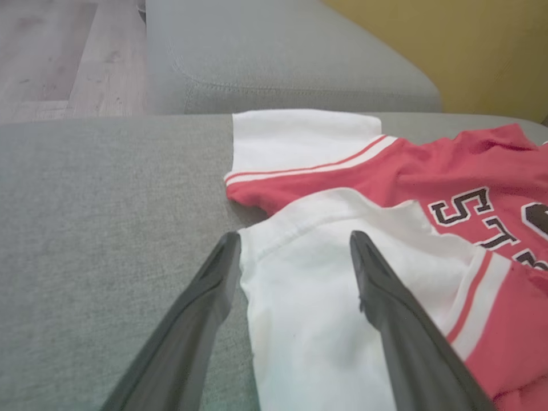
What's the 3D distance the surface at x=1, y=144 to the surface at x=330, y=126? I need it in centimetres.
about 24.3 cm
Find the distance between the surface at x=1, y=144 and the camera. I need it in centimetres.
about 19.9 cm
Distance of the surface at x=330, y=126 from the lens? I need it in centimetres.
about 24.0 cm
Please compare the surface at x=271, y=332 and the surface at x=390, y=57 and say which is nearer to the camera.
the surface at x=271, y=332
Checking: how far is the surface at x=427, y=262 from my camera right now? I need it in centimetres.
about 13.0 cm
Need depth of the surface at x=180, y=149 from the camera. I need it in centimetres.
about 21.7 cm
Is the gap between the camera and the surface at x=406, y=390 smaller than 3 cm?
no
